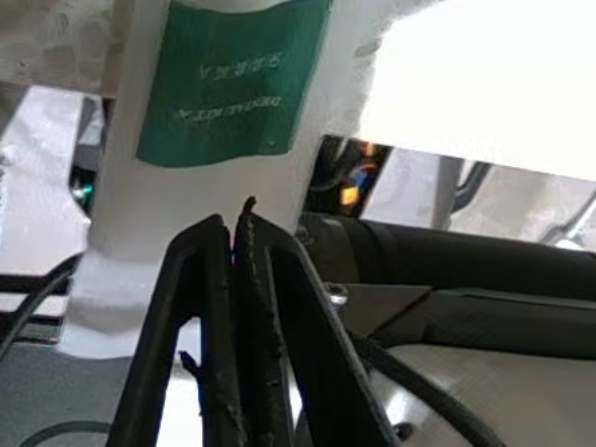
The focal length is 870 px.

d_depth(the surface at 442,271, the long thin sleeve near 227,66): 256 millimeters
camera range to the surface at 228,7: 130 millimeters
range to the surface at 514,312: 330 millimeters
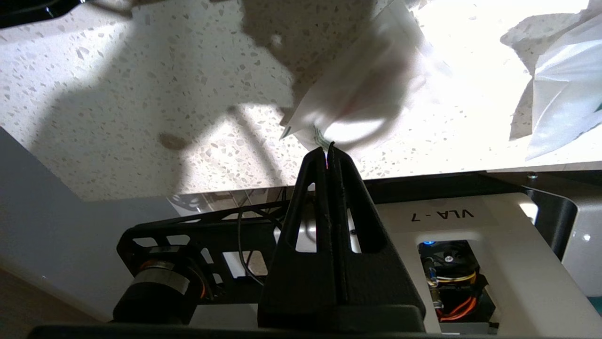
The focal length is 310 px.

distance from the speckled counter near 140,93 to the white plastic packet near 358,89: 136 millimeters
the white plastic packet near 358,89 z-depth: 174 millimeters
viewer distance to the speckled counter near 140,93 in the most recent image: 194 millimeters
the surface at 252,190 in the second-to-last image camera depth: 153 millimeters
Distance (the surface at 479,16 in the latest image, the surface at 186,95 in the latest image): 169 millimeters
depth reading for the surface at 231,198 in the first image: 152 millimeters
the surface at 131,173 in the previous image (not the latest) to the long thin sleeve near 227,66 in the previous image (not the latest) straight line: 25 millimeters
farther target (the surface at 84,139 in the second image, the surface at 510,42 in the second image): the surface at 84,139 in the second image
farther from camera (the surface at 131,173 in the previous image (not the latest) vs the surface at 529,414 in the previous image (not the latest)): the surface at 529,414 in the previous image (not the latest)
